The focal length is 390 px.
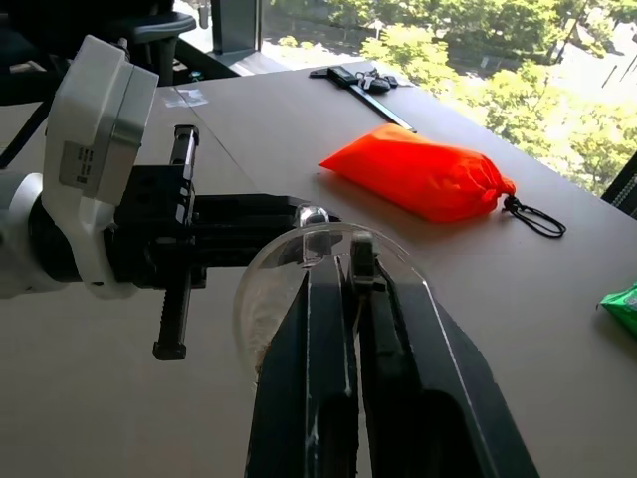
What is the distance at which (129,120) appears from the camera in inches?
4.85

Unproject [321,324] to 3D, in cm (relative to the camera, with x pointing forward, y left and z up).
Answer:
(6.9, -0.1, -1.4)

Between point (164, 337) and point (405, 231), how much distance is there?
300 millimetres

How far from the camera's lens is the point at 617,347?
34.0 centimetres

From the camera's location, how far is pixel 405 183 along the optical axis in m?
0.422

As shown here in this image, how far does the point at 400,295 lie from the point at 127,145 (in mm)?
99

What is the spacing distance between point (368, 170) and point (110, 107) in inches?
13.41

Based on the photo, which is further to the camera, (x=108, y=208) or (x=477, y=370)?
(x=108, y=208)

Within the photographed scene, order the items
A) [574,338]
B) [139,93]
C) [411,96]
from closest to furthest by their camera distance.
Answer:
[139,93]
[574,338]
[411,96]

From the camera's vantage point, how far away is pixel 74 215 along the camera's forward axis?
14.0 centimetres

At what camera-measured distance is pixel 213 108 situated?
1.868 feet

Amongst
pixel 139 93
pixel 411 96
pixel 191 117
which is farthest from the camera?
pixel 411 96

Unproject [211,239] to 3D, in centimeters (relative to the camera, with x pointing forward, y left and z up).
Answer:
(17.0, 4.5, 0.2)

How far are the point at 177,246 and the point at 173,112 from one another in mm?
447

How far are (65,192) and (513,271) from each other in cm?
38.6

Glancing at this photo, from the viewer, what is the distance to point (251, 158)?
47.8cm

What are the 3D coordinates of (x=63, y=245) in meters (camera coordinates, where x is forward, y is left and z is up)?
(0.164, 0.107, -0.001)

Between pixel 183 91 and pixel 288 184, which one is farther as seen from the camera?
pixel 183 91

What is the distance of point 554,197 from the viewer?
49.6 centimetres

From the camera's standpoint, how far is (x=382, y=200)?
1.460 feet

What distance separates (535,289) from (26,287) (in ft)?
1.310

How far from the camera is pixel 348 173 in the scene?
1.473ft

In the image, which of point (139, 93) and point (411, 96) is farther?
point (411, 96)
